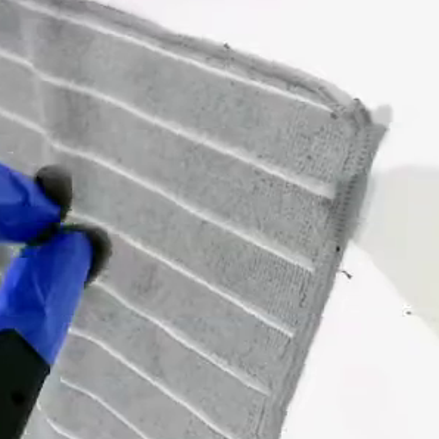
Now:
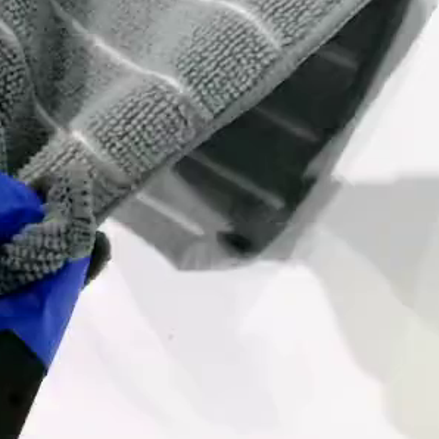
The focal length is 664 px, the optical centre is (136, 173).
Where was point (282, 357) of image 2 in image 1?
out of view
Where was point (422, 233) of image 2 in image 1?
out of view
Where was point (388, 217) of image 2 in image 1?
out of view
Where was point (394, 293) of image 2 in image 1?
out of view
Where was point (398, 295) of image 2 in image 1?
out of view
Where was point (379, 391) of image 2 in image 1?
out of view
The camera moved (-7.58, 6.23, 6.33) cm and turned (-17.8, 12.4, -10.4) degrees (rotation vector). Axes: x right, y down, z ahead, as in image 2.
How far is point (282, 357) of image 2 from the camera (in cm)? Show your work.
Match in image 1: out of view, so can't triangulate
Depth ≈ 21.3 cm
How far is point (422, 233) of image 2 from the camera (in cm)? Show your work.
Match in image 1: out of view, so can't triangulate
Depth ≈ 18.7 cm
